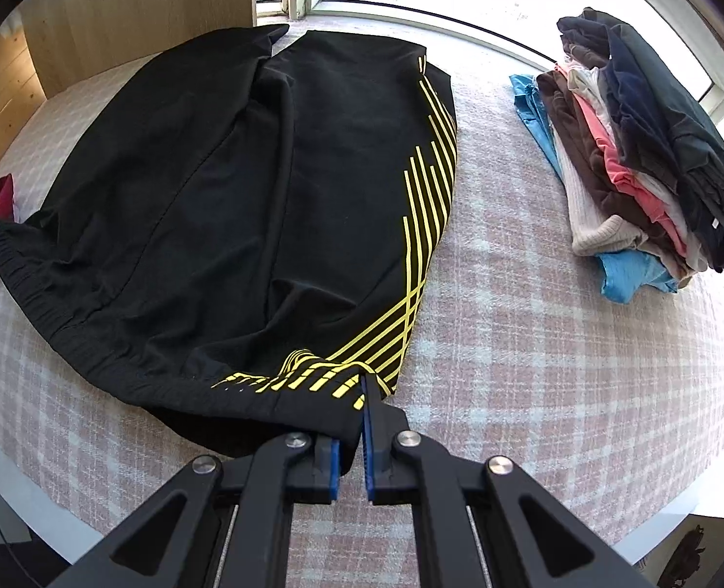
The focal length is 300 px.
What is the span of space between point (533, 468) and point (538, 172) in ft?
0.85

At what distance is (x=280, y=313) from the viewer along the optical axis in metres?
0.15

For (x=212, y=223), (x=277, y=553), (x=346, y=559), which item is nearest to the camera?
(x=277, y=553)

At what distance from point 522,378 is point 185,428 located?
0.21 m

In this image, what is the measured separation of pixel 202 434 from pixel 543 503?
15.0 centimetres

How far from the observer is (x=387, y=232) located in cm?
18.4

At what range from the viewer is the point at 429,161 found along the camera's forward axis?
21.0cm

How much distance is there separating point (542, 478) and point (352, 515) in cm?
13.4

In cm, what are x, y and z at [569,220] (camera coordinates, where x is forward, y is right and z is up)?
(22.8, 19.5, 7.1)

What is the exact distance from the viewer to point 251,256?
6.73 inches

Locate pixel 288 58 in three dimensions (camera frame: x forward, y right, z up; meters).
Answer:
(0.235, -0.074, 0.247)

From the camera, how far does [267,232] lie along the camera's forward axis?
0.18 m

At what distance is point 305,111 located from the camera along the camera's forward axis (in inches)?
8.23

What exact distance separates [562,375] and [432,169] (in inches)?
7.12

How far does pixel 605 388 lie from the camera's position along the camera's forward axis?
7.10 inches

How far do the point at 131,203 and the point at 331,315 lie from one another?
0.17m

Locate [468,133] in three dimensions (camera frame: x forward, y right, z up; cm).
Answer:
(24.3, 10.1, 15.2)

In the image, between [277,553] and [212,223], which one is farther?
[212,223]

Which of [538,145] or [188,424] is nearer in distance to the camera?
[188,424]

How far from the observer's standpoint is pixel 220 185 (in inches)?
7.23

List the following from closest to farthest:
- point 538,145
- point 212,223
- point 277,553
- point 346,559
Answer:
1. point 277,553
2. point 346,559
3. point 212,223
4. point 538,145

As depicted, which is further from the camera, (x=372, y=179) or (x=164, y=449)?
(x=372, y=179)

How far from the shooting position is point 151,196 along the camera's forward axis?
0.556ft
